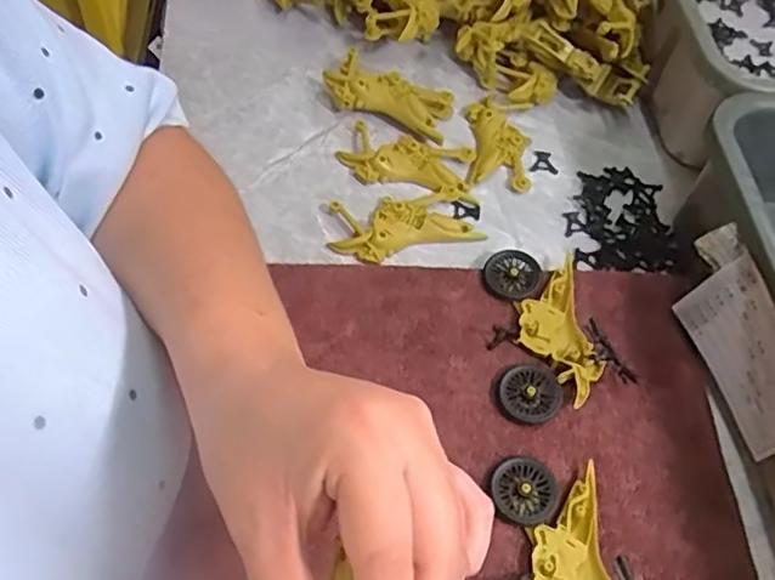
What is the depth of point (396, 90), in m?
0.528
